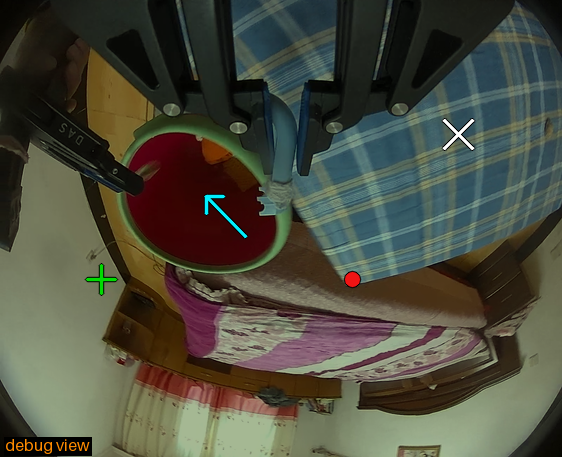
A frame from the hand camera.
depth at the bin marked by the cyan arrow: 426 mm
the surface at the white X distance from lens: 161 mm
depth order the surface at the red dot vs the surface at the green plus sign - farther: The surface at the green plus sign
